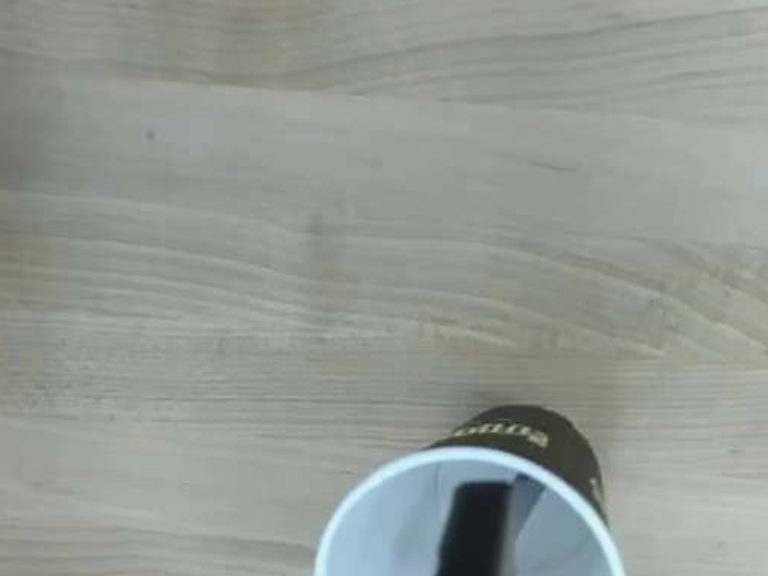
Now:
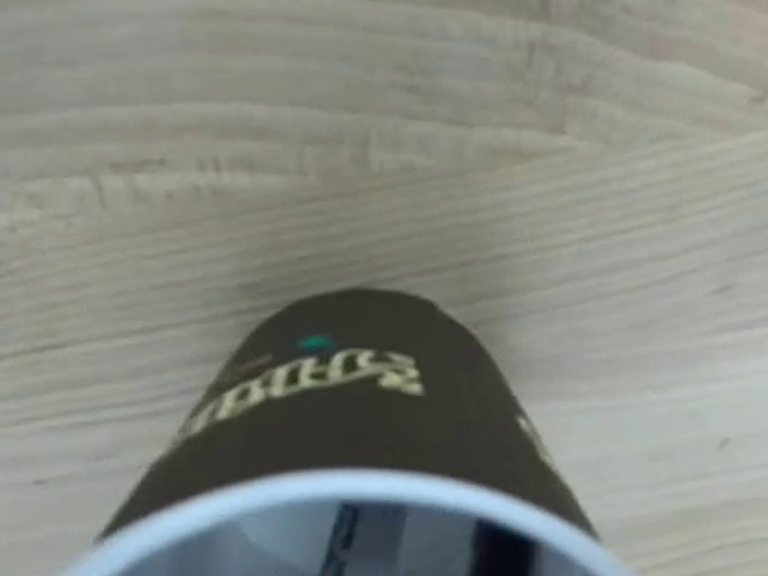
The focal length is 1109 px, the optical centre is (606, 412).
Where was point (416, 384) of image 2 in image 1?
[544, 443]
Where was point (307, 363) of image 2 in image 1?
[497, 425]
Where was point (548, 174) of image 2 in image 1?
[647, 368]
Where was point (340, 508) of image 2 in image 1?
[494, 527]
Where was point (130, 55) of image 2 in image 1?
[456, 269]
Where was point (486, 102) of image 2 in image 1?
[622, 325]
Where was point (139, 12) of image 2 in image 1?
[466, 251]
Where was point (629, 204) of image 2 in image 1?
[688, 393]
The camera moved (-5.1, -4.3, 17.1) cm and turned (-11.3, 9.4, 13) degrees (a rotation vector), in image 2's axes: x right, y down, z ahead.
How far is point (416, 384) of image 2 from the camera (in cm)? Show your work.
Same point in image 1: (544, 443)
Lens distortion: small
With the camera's turn undone = (544, 443) rotated by (11.3, -9.4, -13) degrees = (341, 257)
Shift in y = 257 − 384 = -127 px
Pixels from centre = 257 − 412 = -155 px
Depth = (focal length × move down − pixels from centre × move ahead) / shift = (1109 × (-4.3) − (-155) × 17.1) / (-127) = (-4768.7 − (-2650.5)) / (-127) = -2118.2 / (-127) = 16.7 cm
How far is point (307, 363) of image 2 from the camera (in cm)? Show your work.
Same point in image 1: (497, 425)
Lens distortion: small
With the camera's turn undone = (497, 425) rotated by (11.3, -9.4, -13) degrees = (287, 249)
Shift in y = 249 − 363 = -114 px
Pixels from centre = 249 − 412 = -163 px
Depth = (focal length × move down − pixels from centre × move ahead) / shift = (1109 × (-4.3) − (-163) × 17.1) / (-114) = (-4768.7 − (-2787.3)) / (-114) = -1981.4 / (-114) = 17.4 cm
